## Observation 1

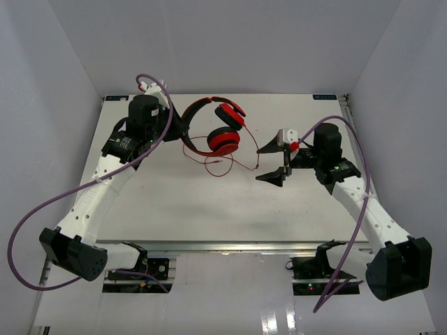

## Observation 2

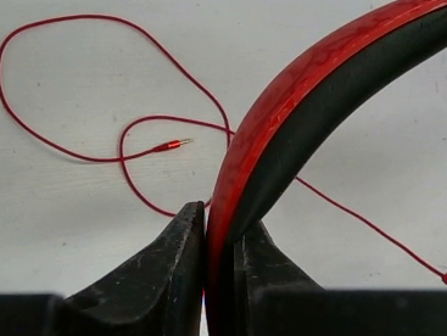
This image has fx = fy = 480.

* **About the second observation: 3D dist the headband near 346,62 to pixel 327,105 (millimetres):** 10
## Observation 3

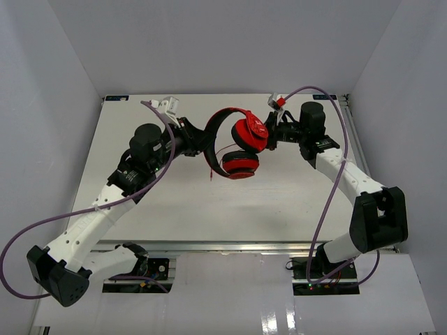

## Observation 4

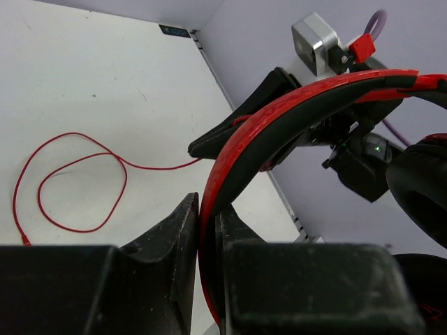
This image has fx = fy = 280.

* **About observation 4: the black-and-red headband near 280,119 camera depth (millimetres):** 108
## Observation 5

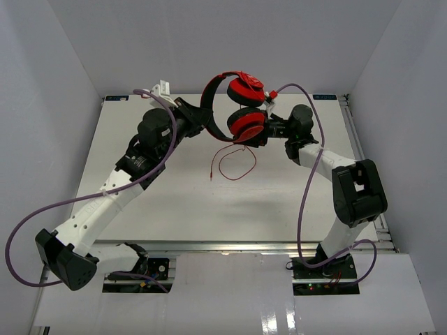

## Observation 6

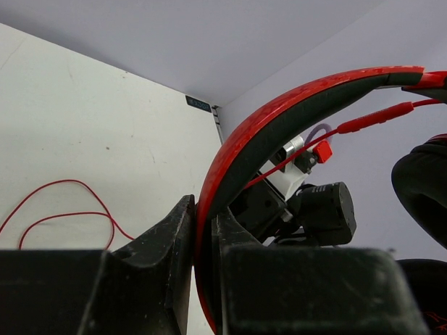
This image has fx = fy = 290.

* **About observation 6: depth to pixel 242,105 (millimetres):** 926
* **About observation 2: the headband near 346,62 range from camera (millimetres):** 106
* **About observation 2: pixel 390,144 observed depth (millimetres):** 565
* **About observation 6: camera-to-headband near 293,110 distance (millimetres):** 110
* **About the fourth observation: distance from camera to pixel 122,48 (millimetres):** 623
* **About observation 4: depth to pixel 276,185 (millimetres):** 800
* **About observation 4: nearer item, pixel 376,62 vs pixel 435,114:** pixel 376,62
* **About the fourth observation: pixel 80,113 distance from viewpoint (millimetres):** 492
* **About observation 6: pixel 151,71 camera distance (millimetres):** 715
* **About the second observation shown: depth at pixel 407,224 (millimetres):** 563
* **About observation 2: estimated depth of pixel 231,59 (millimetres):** 492
